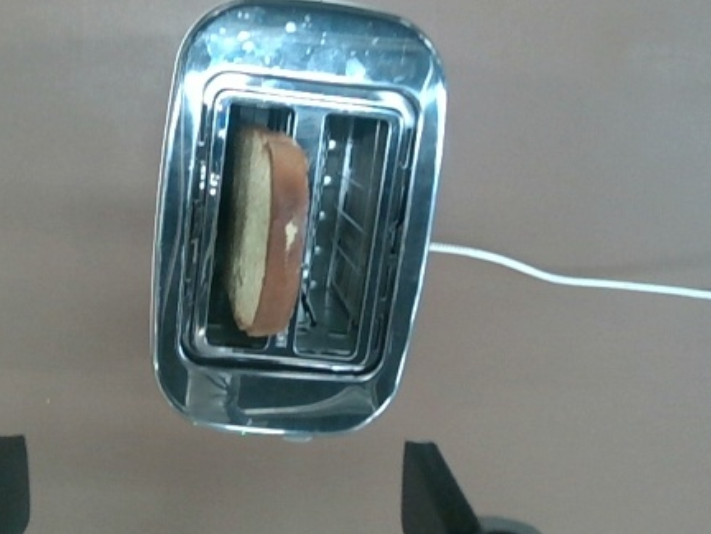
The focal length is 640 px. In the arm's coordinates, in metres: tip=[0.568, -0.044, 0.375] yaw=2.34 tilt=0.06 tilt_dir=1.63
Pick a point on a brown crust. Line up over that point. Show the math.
Brown crust: at (280, 290)
Spot straight below the gripper: (226, 276)
Offset right in the picture ≈ 0.027 m
Offset up in the picture ≈ 0.003 m
Picture right, in the arm's axes = (cos(yaw), sin(yaw)) = (cos(2.34), sin(2.34)) = (-0.696, 0.718)
Picture up, in the arm's axes = (-sin(yaw), cos(yaw)) = (-0.718, -0.696)
Move = offset right * picture right + offset up * picture up = 0.027 * (-0.696, 0.718) + 0.003 * (-0.718, -0.696) = (-0.021, 0.017) m
Target = tip + move = (0.568, -0.044) + (-0.021, 0.017) = (0.547, -0.027) m
Length of the move = sqrt((-0.021)^2 + 0.017^2) = 0.027 m
Lined up before the move (within 0.02 m)? 0.027 >= 0.02, so no
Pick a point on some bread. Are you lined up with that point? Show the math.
Bread: at (269, 180)
Spot straight below the gripper: (226, 276)
Offset right in the picture ≈ 0.022 m
Offset up in the picture ≈ 0.058 m
Picture right, in the arm's axes = (cos(yaw), sin(yaw)) = (cos(2.34), sin(2.34)) = (-0.696, 0.718)
Picture up, in the arm's axes = (-sin(yaw), cos(yaw)) = (-0.718, -0.696)
Move = offset right * picture right + offset up * picture up = 0.022 * (-0.696, 0.718) + 0.058 * (-0.718, -0.696) = (-0.057, -0.025) m
Target = tip + move = (0.568, -0.044) + (-0.057, -0.025) = (0.511, -0.069) m
Length of the move = sqrt((-0.057)^2 + (-0.025)^2) = 0.062 m
Lined up (within 0.02 m)? 0.062 >= 0.02, so no
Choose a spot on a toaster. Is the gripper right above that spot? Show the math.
Toaster: at (338, 76)
Spot straight below the gripper: (226, 276)
Offset right in the picture ≈ 0.063 m
Offset up in the picture ≈ 0.109 m
Picture right, in the arm's axes = (cos(yaw), sin(yaw)) = (cos(2.34), sin(2.34)) = (-0.696, 0.718)
Picture up, in the arm's axes = (-sin(yaw), cos(yaw)) = (-0.718, -0.696)
Move = offset right * picture right + offset up * picture up = 0.063 * (-0.696, 0.718) + 0.109 * (-0.718, -0.696) = (-0.122, -0.031) m
Target = tip + move = (0.568, -0.044) + (-0.122, -0.031) = (0.446, -0.075) m
Length of the move = sqrt((-0.122)^2 + (-0.031)^2) = 0.126 m
Lined up (within 0.02 m)? 0.126 >= 0.02, so no
